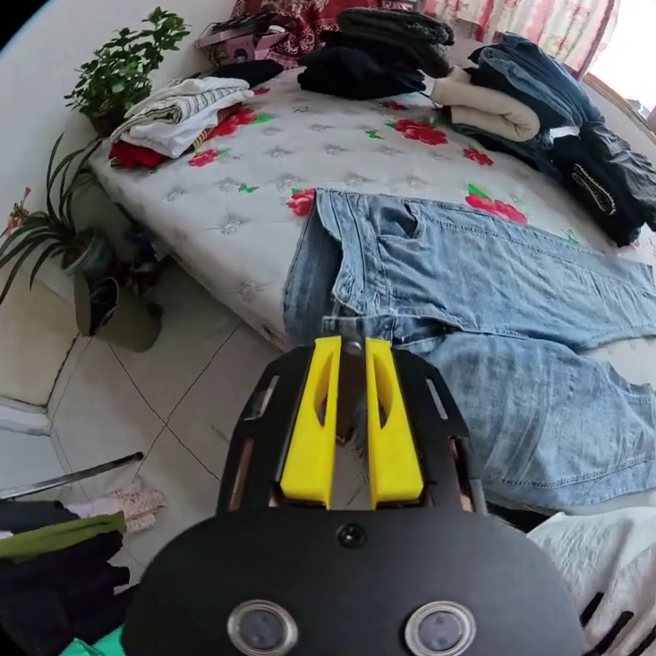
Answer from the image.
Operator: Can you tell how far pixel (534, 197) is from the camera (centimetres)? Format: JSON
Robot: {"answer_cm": 48.4}
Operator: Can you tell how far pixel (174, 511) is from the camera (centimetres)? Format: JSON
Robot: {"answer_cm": 100.1}
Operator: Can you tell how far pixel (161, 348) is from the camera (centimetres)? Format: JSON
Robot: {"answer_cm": 133.1}
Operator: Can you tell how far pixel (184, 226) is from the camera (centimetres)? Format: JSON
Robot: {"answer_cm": 44.9}
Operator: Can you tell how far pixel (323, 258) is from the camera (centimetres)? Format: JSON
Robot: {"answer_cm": 37.9}
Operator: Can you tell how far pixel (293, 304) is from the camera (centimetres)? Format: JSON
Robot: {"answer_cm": 37.2}
